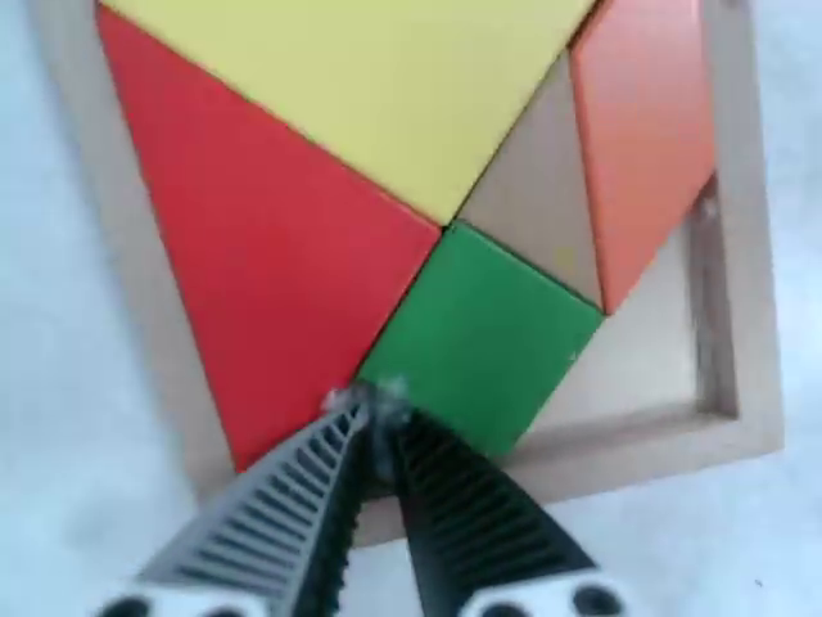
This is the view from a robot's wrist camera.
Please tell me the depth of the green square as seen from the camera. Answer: It's roughly 0.107 m from the lens.
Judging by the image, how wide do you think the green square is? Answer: Approximately 0.034 m.
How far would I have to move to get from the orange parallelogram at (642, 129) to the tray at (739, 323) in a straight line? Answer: Best guess: 0.043 m.
